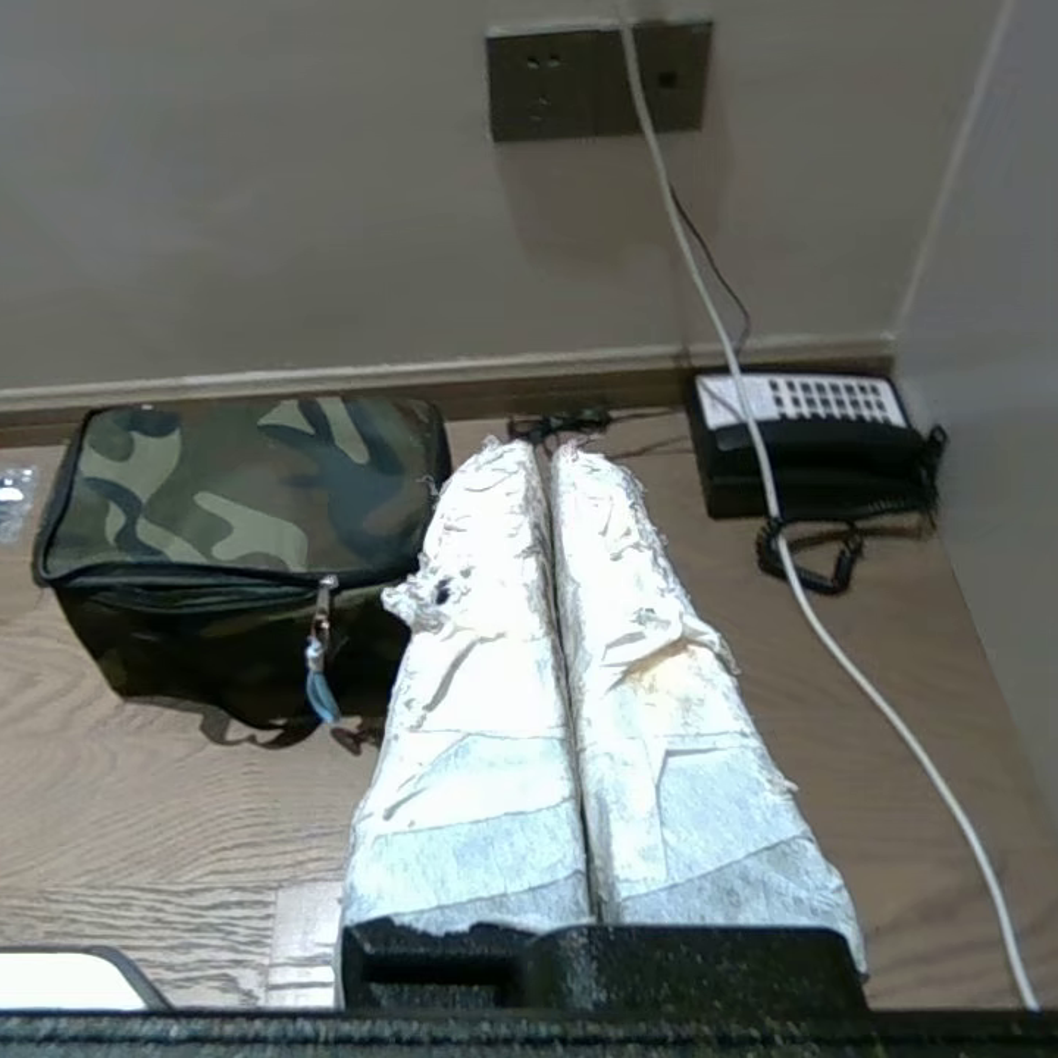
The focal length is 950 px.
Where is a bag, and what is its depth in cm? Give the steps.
Location: (238, 512)
Edges: (197, 700), (268, 398)
Size in pixels = √((268 − 197)² + (700 − 398)²) = 310 px
Physical size ≈ 26.1 cm
Distance = focal length × physical size / size in pixels = 950 × 26.1 / 310 = 80.0 cm
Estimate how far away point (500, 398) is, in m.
1.001
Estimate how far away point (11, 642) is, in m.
0.896
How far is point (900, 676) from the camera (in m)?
0.794
